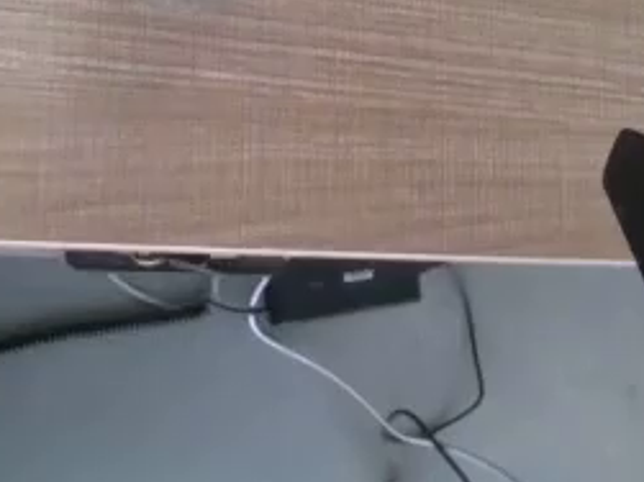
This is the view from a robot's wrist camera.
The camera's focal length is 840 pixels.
Q1. Between the spot at (578, 462) and the spot at (360, 60), which is at greater depth?
A1. spot at (578, 462)

Q2. Based on this photo, what's the distance between the spot at (473, 49) and the spot at (332, 78) in centimeters?
A2. 6.5

Q3. Judge whether the spot at (332, 78) lies more than 20 cm away from the camera. (Y/N)
A3. Y

